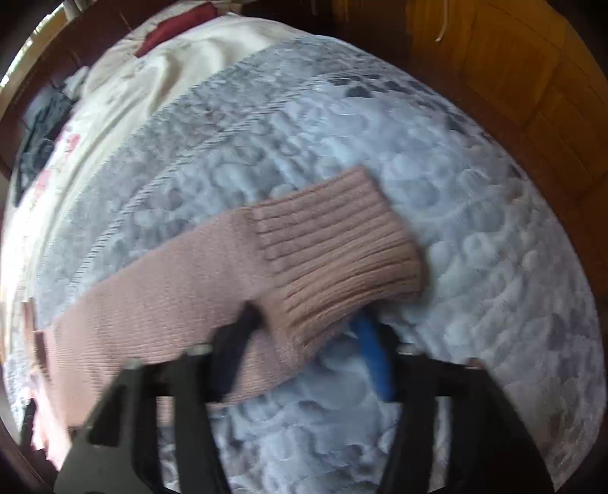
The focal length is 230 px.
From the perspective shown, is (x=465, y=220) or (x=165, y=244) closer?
(x=465, y=220)

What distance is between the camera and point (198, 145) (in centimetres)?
15.8

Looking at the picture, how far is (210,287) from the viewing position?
0.118m

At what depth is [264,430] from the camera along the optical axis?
0.095 meters

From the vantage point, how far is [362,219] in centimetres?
11.0

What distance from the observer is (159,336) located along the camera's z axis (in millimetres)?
116

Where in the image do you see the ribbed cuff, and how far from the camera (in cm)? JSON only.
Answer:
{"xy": [338, 247], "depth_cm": 10.7}

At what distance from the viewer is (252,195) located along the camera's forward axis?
0.416ft

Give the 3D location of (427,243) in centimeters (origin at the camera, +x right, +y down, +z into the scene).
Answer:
(5.9, -0.3, 10.2)

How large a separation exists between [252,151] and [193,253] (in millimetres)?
73

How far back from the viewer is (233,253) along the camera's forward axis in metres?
0.120

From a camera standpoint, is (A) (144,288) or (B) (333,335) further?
(A) (144,288)

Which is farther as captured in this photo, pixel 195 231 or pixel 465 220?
pixel 195 231

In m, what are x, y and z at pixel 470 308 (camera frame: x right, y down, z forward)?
(0.078, 0.028, 0.088)

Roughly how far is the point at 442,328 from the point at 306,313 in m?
0.064

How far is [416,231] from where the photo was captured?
0.342 feet

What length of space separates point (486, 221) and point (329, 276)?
0.294 ft

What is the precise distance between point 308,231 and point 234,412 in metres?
0.106
